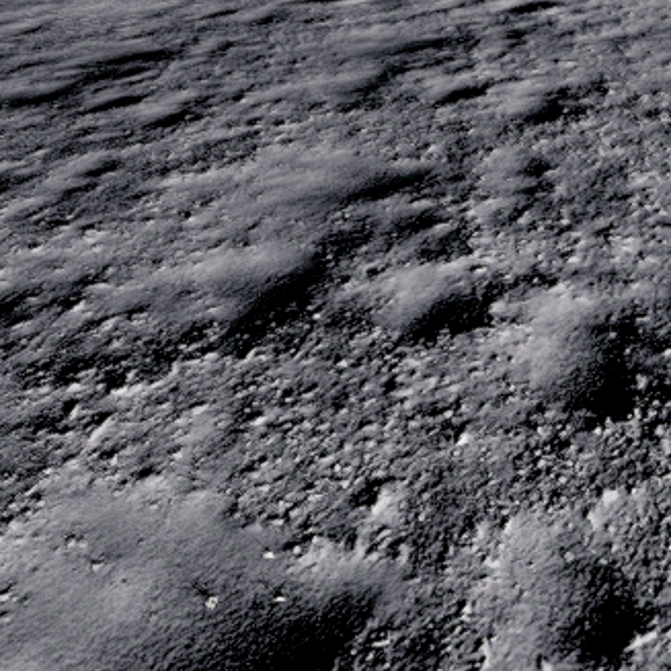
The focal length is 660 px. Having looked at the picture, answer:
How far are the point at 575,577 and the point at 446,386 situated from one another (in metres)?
1.25

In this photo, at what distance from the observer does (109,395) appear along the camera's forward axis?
151 inches

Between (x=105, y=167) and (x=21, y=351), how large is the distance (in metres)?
2.91

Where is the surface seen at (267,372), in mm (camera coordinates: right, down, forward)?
(-396, 218, 3878)

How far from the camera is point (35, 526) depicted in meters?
3.15

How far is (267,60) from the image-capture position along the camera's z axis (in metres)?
8.92

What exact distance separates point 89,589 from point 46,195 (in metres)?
4.34

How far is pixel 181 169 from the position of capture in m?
6.34

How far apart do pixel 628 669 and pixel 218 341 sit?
9.15 feet

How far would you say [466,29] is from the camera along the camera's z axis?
924 cm

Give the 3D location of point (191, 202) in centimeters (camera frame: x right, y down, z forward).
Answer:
(-125, -116, 576)

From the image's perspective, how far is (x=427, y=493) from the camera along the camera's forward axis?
10.2ft

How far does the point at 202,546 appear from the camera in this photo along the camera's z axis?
2.98 meters

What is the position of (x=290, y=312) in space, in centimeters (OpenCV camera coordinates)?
(-29, -15, 432)

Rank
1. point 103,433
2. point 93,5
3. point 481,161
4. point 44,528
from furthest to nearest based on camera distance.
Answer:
1. point 93,5
2. point 481,161
3. point 103,433
4. point 44,528

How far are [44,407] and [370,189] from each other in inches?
125

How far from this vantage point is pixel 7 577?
9.66 feet

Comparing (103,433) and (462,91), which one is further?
(462,91)

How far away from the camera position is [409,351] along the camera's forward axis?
3.92 metres

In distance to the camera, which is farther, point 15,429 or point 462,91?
point 462,91

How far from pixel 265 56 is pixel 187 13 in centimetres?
327

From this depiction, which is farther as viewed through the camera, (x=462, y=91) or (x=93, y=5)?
(x=93, y=5)

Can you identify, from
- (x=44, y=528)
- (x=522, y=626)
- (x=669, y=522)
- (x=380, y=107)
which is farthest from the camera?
(x=380, y=107)
